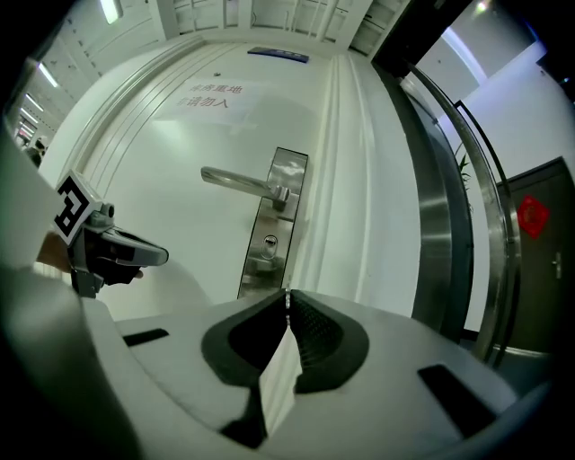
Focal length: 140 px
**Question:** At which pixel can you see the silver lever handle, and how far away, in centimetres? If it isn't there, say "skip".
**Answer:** (243, 182), 17.4 cm

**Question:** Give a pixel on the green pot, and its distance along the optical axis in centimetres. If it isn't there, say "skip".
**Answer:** skip

